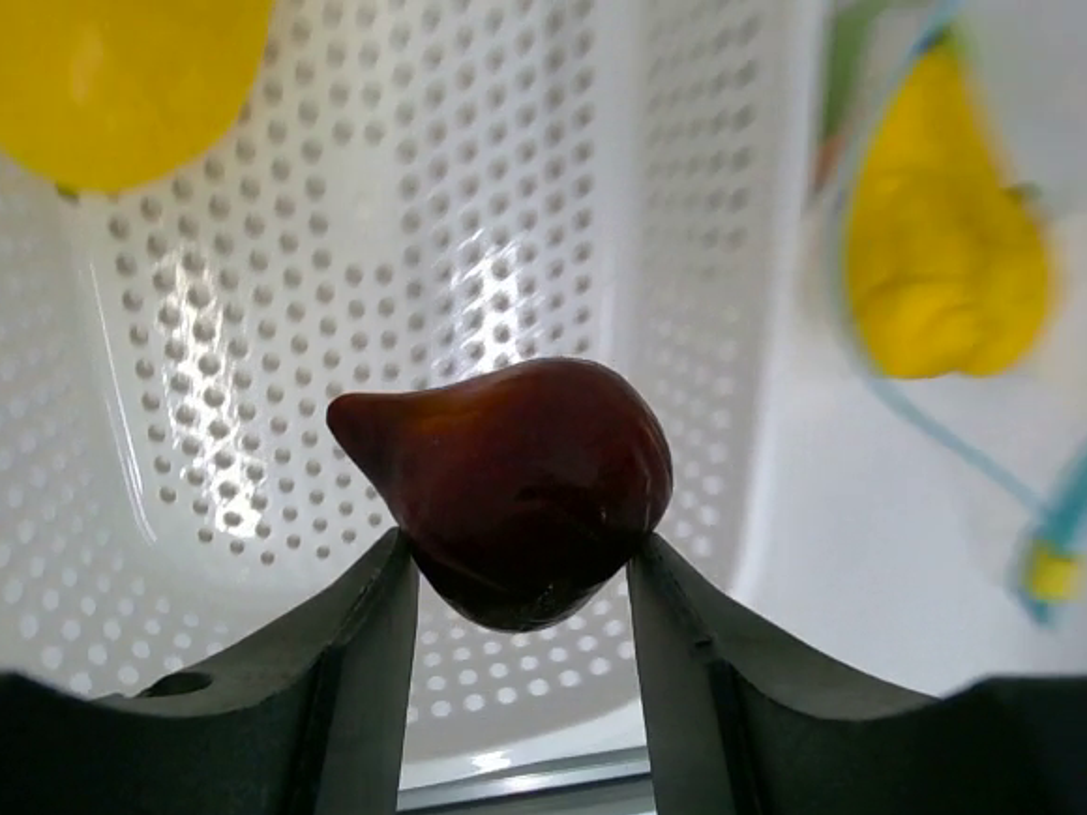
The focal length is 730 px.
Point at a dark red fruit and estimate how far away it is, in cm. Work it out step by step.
Pixel: (523, 476)
Endpoints: (465, 380), (598, 587)
Size in pixels = √((598 − 465)² + (587 − 380)²) = 246 px
Actual size ≈ 4.3 cm
Depth = focal length × actual size ÷ size in pixels = 730 × 4.3 ÷ 246 = 12.8 cm
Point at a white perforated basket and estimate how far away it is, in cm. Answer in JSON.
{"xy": [456, 188], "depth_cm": 25.9}
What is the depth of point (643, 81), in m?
0.256
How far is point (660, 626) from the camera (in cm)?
11.5
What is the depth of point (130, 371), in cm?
25.3
